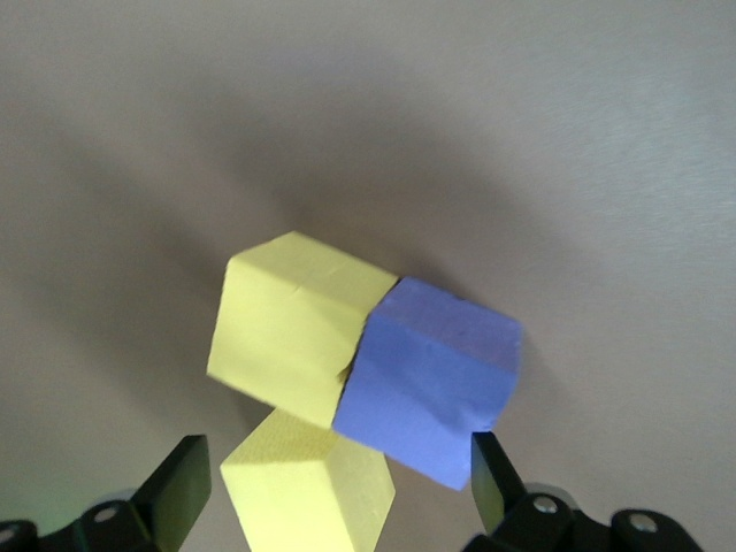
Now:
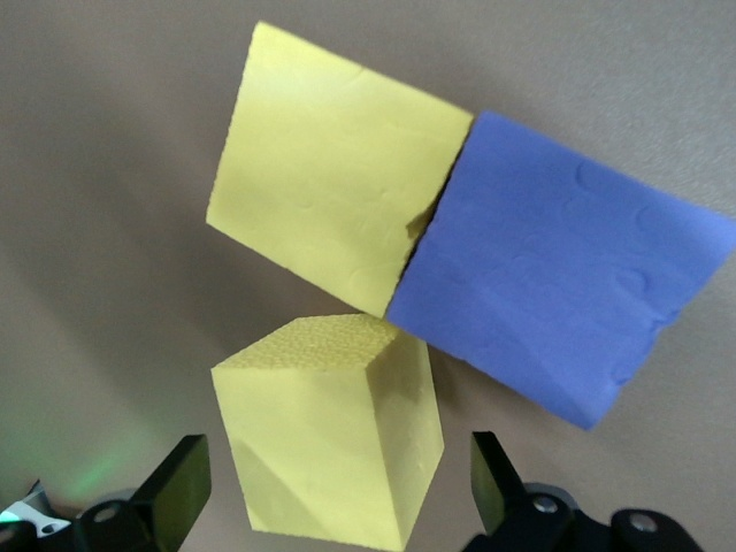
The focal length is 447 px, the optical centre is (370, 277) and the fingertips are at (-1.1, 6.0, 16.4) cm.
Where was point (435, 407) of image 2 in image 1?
[384, 465]
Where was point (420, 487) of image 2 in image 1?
[375, 527]
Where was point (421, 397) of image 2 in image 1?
[372, 461]
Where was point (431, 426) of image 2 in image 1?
[382, 480]
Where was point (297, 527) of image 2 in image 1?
out of view
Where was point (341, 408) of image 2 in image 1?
[310, 486]
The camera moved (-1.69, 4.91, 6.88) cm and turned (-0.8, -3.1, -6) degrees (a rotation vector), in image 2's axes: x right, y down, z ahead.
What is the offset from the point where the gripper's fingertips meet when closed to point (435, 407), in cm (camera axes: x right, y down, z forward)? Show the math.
In image 1: (384, 465)
Lens distortion: small
Corrected for the turn = (384, 465) rotated by (0.8, 3.1, 6) degrees = (389, 460)
Shift in y = 460 − 407 = 53 px
Pixels from centre = 460 − 277 = 183 px
Depth = (focal length × move down − pixels from centre × move ahead) / shift = (447 × 4.91 − 183 × 6.88) / 53 = (2194.77 − 1259.04) / 53 = 935.73 / 53 = 17.7 cm
Right of the camera = (x − centre x) × depth / focal length = (435 − 370) × 17.7 / 447 = 2.6 cm
Down from the camera = (y − centre y) × depth / focal length = (407 − 277) × 17.7 / 447 = 5.1 cm
From the fingertips = (right, down, depth) − fingertips = (2.6, 5.1, 17.7) − (-1.1, 6.0, 16.4) = (3.7, -0.9, 1.3) cm
Between the fingers? maybe
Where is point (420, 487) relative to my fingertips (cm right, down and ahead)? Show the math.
In image 1: (375, 527)
Lens distortion: small
Corrected for the turn = (375, 527) rotated by (0.8, 3.1, 6) degrees = (373, 519)
Shift in x = 373 − 420 = -47 px
Pixels from centre = 373 − 370 = 3 px
Depth = (focal length × move right − pixels from centre × move ahead) / shift = (447 × (-1.69) − 3 × 6.88) / (-47) = (-755.43 − 20.64) / (-47) = -776.07 / (-47) = 16.5 cm
Right of the camera = (x − centre x) × depth / focal length = (420 − 370) × 16.5 / 447 = 1.8 cm
Down from the camera = (y − centre y) × depth / focal length = (487 − 277) × 16.5 / 447 = 7.8 cm
From the fingertips = (right, down, depth) − fingertips = (1.8, 7.8, 16.5) − (-1.1, 6.0, 16.4) = (2.9, 1.8, 0.1) cm
Between the fingers? no
